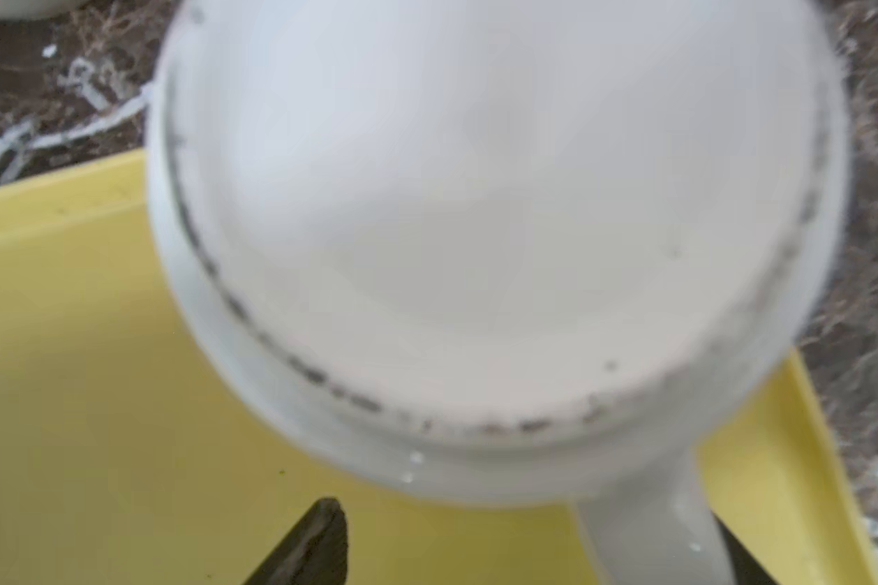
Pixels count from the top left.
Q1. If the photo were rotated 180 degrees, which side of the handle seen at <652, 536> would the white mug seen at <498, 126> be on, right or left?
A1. Right.

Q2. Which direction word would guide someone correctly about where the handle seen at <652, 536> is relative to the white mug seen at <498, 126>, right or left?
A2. Right.

